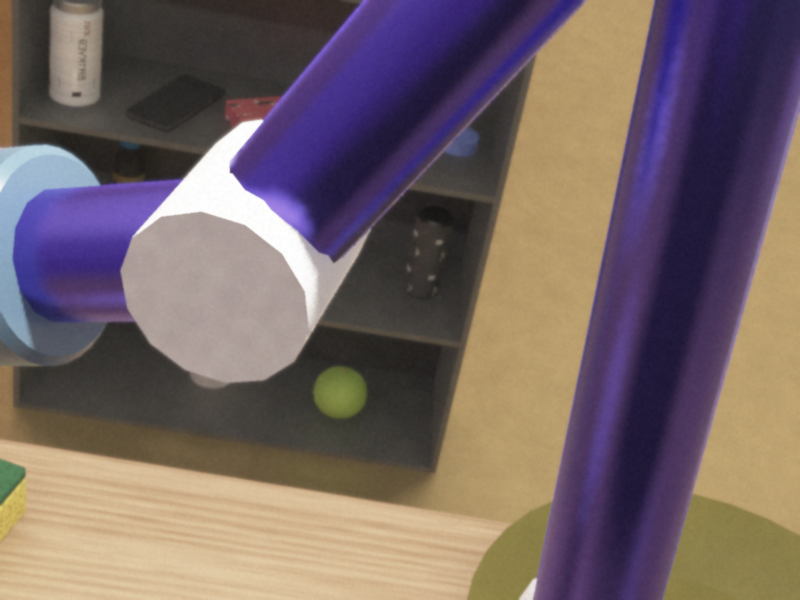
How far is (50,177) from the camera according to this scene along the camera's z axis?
410mm

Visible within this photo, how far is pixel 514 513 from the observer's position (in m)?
1.999

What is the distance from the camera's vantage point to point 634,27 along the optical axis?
142.75 inches

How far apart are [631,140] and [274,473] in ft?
5.510

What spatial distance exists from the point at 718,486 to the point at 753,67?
1888mm

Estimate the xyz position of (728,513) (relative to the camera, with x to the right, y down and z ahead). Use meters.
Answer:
(0.198, 0.129, 0.808)

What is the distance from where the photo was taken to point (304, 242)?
0.355m

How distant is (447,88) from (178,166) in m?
1.730

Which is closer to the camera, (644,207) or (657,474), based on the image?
(644,207)

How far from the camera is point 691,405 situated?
379 mm

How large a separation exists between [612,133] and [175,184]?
277.8cm

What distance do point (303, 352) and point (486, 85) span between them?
188.8cm

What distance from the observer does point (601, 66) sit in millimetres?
3380

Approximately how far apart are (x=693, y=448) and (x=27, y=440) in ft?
5.559

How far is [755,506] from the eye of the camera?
2102 mm

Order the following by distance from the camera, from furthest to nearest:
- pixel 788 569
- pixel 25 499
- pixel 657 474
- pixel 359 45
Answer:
pixel 788 569, pixel 25 499, pixel 657 474, pixel 359 45

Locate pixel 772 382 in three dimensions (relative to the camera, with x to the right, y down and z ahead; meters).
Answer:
(0.663, 0.147, 2.382)

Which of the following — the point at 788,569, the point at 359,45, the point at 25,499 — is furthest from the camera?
the point at 788,569

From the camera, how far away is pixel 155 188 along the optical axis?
384 millimetres

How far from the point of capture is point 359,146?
0.339 metres

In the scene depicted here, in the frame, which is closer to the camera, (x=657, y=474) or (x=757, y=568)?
(x=657, y=474)

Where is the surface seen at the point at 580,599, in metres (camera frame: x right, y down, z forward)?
(0.057, 0.095, 0.425)

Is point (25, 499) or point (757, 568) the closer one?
point (25, 499)
